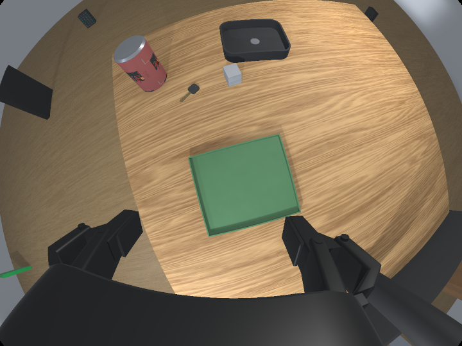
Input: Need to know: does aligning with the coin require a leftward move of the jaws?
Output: No.
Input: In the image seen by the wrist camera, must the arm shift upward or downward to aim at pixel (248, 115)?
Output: up
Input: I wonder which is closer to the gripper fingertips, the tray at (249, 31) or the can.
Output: can
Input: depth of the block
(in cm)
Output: 29.4
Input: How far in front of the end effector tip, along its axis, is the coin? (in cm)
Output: 31.6
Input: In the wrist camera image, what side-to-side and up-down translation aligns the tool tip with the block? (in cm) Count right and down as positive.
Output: (+1.7, -14.9)
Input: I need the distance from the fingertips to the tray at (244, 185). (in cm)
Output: 21.5
